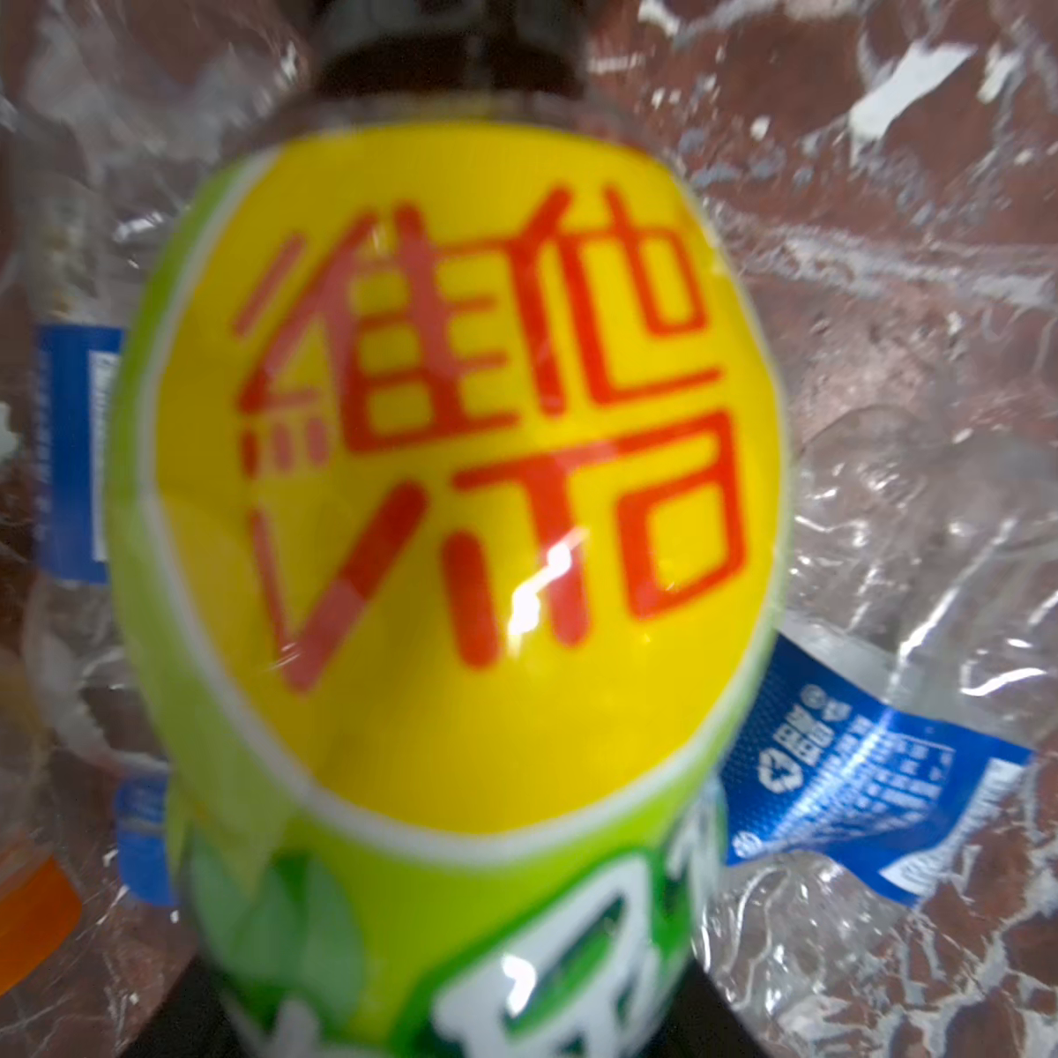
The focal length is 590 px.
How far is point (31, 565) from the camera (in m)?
0.17
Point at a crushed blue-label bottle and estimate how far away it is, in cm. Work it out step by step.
Pixel: (75, 350)
Edges: (64, 580), (80, 324)
Apparent span = √((80 − 64)² + (580 − 324)²) = 256 px
Actual span ≈ 4.2 cm
Distance = focal length × actual span / apparent span = 590 × 4.2 / 256 = 9.7 cm
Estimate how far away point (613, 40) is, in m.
0.14
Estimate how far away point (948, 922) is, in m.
0.16
